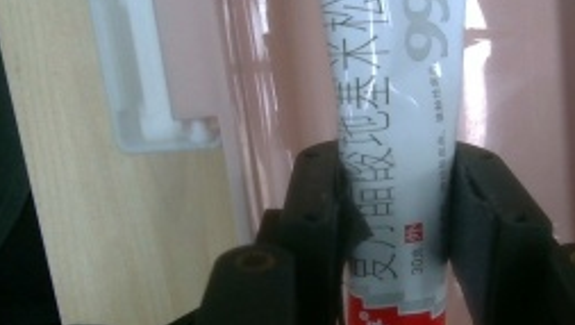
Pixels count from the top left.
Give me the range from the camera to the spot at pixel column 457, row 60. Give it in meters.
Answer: That's 0.074 meters.
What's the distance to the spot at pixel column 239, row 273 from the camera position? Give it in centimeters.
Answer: Its depth is about 6.4 centimeters.
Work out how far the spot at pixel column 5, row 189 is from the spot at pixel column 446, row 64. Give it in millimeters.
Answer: They're about 335 millimeters apart.
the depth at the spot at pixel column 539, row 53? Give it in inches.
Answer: The camera is 7.9 inches from the spot at pixel column 539, row 53.
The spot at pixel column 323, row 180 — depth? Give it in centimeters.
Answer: Estimated at 7.9 centimeters.
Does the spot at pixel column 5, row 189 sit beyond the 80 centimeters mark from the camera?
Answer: nope
